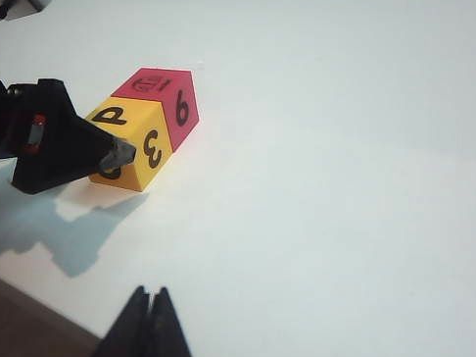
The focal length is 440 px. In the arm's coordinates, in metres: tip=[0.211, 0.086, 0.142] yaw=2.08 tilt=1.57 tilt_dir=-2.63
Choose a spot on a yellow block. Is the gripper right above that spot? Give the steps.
Yellow block: pixel (135, 121)
Where the gripper would land: below the picture
Error right in the picture ≈ -0.049 m
Error up in the picture ≈ 0.216 m
Picture right, in the arm's axes = (cos(yaw), sin(yaw)) = (cos(2.08), sin(2.08)) = (-0.487, 0.873)
Picture up, in the arm's axes = (-sin(yaw), cos(yaw)) = (-0.873, -0.487)
Move = error right × picture right + error up × picture up = -0.049 × (-0.487, 0.873) + 0.216 × (-0.873, -0.487) = (-0.165, -0.148) m
New position = tip + move = (0.211, 0.086) + (-0.165, -0.148) = (0.046, -0.062) m
Length of the move = √((-0.165)² + (-0.148)²) = 0.222 m
Lined up (within 0.02 m)? 0.222 ≥ 0.02, so no
